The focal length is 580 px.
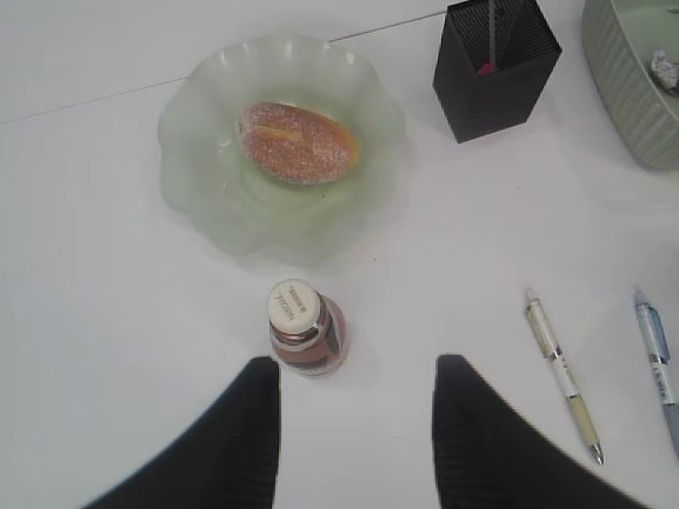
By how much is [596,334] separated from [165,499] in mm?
487

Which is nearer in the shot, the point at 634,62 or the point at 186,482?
the point at 186,482

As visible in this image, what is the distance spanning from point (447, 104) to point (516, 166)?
0.09 metres

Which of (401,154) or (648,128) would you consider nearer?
(648,128)

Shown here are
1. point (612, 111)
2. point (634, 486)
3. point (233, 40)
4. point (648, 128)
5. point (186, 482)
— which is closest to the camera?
point (186, 482)

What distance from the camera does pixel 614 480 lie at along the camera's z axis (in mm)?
459

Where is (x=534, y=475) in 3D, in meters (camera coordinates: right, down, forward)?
(0.026, 0.029, 0.076)

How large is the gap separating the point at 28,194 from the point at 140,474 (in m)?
0.56

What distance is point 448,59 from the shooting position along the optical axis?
1.643ft

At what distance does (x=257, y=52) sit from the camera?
0.54 metres

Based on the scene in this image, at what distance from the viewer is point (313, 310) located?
1.137 feet

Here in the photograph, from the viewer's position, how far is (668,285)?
504 mm

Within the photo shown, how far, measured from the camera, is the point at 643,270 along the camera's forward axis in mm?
508

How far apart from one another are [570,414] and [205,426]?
1.478ft

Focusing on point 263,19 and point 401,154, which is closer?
point 401,154

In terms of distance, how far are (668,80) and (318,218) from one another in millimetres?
358

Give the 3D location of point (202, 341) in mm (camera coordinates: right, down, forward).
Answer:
(-119, 76, 510)

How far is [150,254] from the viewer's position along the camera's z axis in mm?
537

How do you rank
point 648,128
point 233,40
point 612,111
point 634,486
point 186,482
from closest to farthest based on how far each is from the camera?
point 186,482, point 634,486, point 648,128, point 612,111, point 233,40

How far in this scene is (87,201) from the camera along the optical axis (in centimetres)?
55.6

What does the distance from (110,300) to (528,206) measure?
0.39 metres

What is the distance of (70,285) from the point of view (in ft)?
1.75

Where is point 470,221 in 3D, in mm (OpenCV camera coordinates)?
(120, -30, 531)
